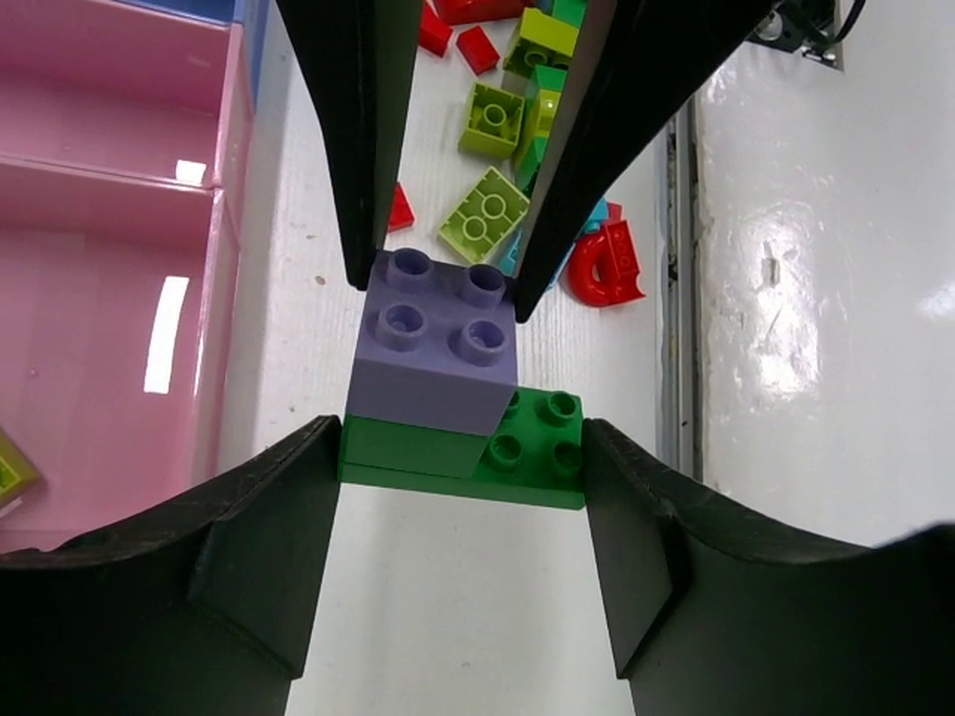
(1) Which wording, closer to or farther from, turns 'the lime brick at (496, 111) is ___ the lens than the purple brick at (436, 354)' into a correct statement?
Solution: farther from
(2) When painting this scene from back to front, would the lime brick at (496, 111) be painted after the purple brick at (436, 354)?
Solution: no
